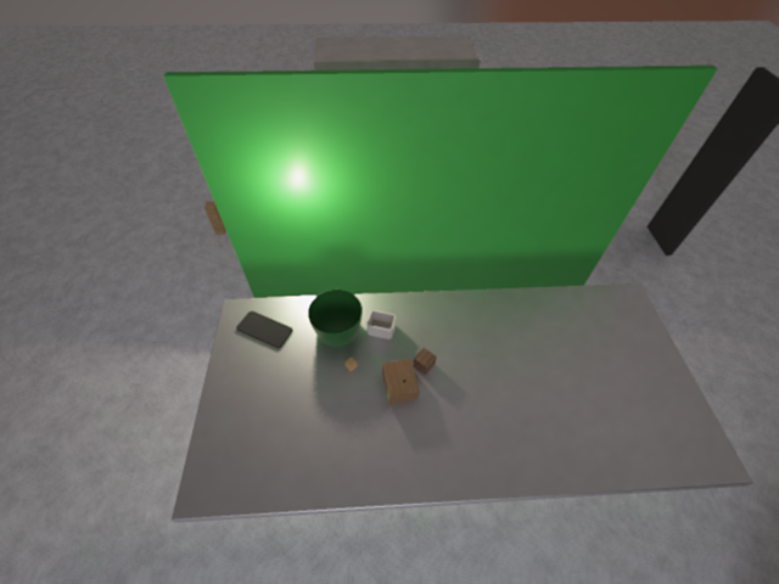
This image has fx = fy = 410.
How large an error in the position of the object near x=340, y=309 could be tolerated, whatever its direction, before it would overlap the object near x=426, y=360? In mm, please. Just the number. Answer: 164
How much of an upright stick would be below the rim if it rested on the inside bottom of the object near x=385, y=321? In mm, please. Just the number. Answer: 42
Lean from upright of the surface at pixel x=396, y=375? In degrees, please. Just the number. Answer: 89
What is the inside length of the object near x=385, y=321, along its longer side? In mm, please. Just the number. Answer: 64
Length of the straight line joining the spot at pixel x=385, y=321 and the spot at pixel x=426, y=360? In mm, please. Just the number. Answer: 180
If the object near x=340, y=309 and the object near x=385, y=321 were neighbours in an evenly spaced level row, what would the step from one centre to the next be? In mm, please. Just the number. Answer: 120
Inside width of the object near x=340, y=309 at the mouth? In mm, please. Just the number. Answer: 141
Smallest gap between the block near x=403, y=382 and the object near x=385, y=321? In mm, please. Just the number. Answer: 92
